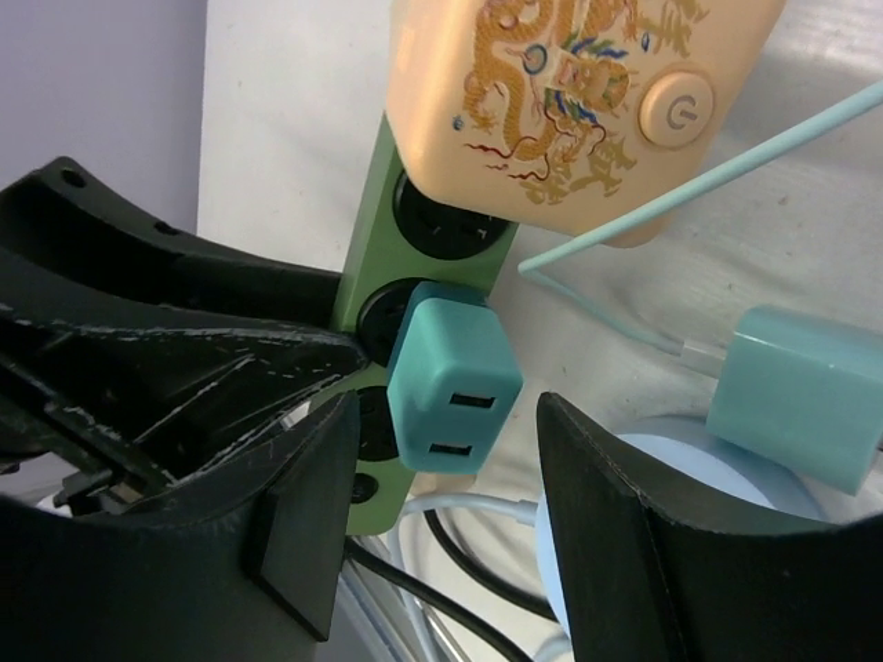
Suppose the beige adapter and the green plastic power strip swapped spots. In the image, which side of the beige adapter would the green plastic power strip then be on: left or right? Right
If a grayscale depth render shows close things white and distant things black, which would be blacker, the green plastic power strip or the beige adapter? The green plastic power strip
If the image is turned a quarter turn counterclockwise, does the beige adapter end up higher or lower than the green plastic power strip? Higher
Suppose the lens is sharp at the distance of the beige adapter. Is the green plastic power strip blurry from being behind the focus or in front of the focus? Behind the focus
